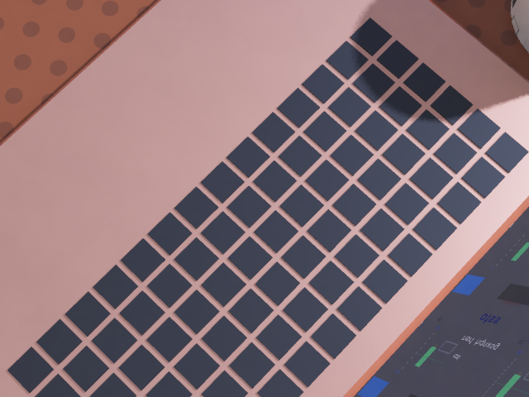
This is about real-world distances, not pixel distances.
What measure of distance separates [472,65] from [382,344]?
158 millimetres

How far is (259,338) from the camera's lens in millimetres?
516

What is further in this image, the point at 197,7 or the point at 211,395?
the point at 197,7

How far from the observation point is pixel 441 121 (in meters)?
0.552

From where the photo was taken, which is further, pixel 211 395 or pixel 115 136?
pixel 115 136

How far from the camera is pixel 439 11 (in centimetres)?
57.0

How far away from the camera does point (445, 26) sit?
0.568m

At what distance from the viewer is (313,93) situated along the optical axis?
555 millimetres

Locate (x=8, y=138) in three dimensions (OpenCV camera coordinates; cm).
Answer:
(-13.3, -3.1, 54.7)

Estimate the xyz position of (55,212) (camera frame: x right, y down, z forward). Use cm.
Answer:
(-10.6, 0.7, 53.5)

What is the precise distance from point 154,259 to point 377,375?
12.4 centimetres

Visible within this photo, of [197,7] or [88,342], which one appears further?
[197,7]

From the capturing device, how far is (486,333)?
460mm

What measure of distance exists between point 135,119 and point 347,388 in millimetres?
176

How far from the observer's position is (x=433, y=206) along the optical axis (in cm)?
53.8

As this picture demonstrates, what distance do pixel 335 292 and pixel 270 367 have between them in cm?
5.0

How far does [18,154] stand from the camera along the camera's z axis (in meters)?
0.544

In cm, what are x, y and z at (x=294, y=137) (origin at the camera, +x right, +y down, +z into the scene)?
(1.6, -3.2, 54.8)

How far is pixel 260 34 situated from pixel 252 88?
3.2 cm

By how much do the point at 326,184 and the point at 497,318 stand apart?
4.72 inches

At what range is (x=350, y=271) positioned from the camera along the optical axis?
527 millimetres
